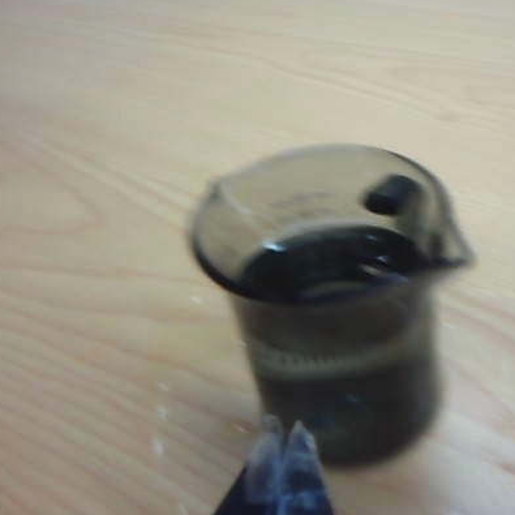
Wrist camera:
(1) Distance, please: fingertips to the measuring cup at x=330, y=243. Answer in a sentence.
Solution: Distance from the claw tips to the measuring cup at x=330, y=243 is estimated at 7.1 centimetres.
